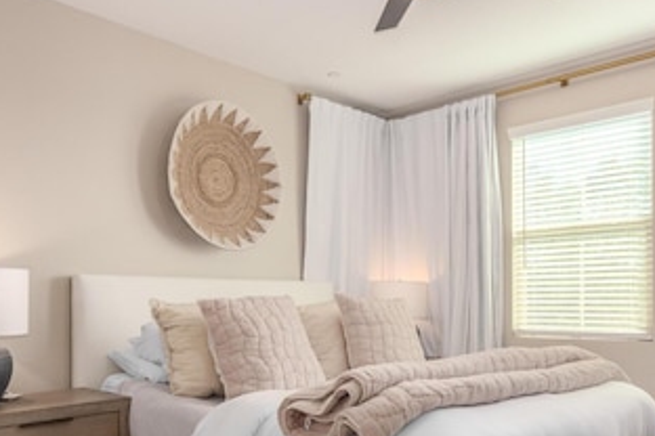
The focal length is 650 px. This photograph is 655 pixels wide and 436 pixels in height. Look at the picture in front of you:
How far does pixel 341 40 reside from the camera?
381cm

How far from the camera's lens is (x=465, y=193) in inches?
179

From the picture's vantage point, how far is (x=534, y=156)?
4.43 meters

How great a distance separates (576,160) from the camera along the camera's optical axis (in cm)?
425

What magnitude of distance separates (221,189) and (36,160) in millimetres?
1117

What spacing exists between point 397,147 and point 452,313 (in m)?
1.33

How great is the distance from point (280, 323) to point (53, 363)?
1.14 meters

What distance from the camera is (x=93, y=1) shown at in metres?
3.24

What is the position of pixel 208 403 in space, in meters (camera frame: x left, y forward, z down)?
(0.49, 2.58, 0.77)

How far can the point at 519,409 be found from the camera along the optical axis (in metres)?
2.11

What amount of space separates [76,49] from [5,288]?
4.68ft

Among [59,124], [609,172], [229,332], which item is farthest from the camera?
[609,172]

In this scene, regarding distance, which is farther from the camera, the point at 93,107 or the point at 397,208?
the point at 397,208

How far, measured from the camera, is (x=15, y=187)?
2.95 m

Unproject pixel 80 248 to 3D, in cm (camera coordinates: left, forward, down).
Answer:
(124, 319, 16)

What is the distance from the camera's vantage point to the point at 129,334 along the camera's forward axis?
10.4 feet

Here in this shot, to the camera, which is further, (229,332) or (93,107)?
(93,107)

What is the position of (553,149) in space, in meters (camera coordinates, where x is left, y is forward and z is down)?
(-1.42, 4.36, -0.41)

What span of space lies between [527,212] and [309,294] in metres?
1.53

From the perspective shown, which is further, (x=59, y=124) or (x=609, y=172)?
(x=609, y=172)

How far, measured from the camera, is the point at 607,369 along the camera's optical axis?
2.79 metres

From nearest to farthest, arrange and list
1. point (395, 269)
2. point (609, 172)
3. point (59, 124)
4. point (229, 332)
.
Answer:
1. point (229, 332)
2. point (59, 124)
3. point (609, 172)
4. point (395, 269)

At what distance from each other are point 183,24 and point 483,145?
2.13 m
